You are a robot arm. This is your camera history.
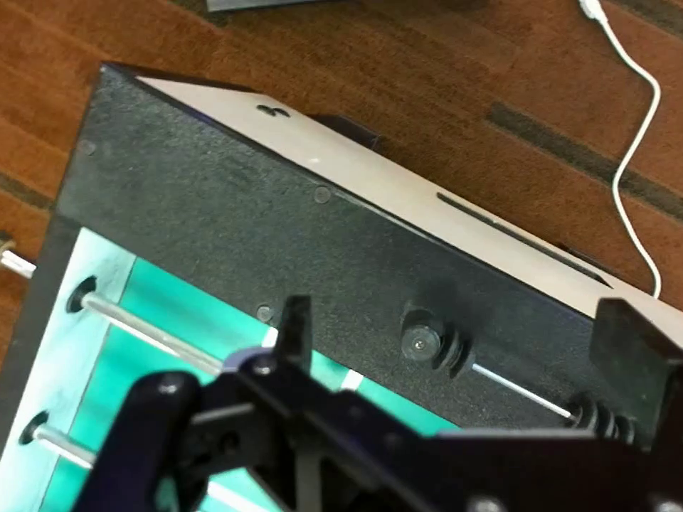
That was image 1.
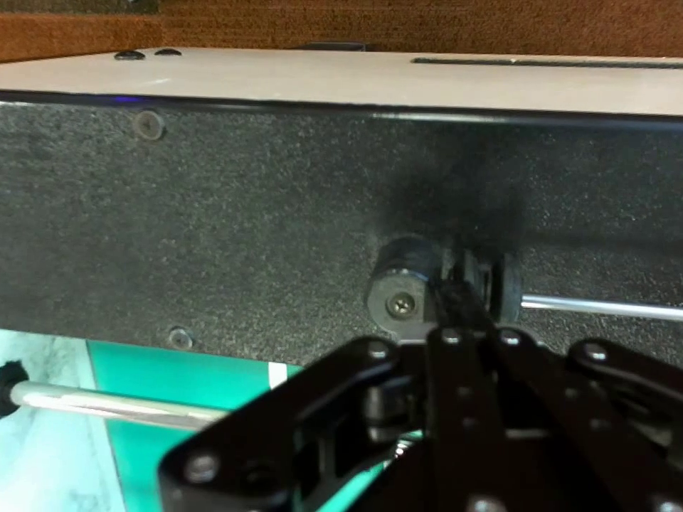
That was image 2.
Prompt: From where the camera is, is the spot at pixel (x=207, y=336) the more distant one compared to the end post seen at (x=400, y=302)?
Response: Yes

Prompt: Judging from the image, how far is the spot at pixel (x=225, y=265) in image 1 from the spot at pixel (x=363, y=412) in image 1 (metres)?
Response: 0.299 meters

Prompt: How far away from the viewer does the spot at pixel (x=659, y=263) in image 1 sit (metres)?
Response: 1.188 meters

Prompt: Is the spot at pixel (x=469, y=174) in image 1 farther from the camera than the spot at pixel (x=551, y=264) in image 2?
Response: Yes

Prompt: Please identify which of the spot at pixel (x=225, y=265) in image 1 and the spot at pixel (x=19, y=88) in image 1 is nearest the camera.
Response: The spot at pixel (x=225, y=265) in image 1

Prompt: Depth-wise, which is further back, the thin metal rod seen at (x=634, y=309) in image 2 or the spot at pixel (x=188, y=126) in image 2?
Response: The spot at pixel (x=188, y=126) in image 2

